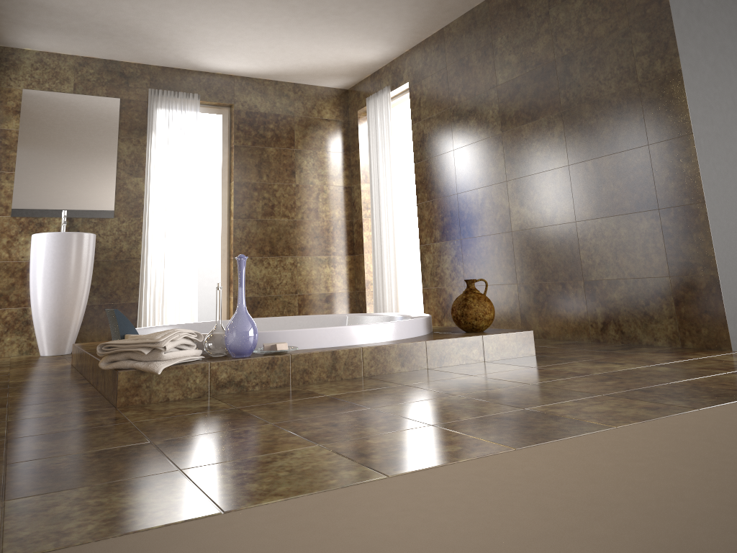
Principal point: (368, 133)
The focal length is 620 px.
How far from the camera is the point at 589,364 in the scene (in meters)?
2.73

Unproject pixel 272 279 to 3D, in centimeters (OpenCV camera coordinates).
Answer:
(-91, 138, 589)

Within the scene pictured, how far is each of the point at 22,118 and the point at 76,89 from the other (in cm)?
49

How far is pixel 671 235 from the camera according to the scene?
3.29 meters

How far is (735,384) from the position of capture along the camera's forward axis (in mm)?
2081

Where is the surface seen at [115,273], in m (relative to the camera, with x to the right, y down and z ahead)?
(-2.13, 1.19, 5.25)

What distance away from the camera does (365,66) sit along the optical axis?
20.1 ft

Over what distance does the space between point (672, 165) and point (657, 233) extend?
380 millimetres

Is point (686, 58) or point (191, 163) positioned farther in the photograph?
point (191, 163)

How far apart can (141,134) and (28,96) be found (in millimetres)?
951

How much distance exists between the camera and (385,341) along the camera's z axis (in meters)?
2.94

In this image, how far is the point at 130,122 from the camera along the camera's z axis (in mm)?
5600

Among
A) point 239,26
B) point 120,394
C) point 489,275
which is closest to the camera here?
point 120,394

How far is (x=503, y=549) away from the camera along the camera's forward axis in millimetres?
881

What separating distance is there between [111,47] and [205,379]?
3783 mm

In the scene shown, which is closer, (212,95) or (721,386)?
(721,386)

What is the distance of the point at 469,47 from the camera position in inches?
195

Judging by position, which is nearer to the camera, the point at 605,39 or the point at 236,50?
the point at 605,39

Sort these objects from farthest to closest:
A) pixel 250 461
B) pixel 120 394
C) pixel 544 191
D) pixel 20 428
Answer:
pixel 544 191
pixel 120 394
pixel 20 428
pixel 250 461

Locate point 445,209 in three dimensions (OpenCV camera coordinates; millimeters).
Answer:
(629, 622, 5060)

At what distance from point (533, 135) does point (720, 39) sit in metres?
1.25

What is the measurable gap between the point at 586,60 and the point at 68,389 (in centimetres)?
332

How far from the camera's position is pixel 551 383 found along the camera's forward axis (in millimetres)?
2278
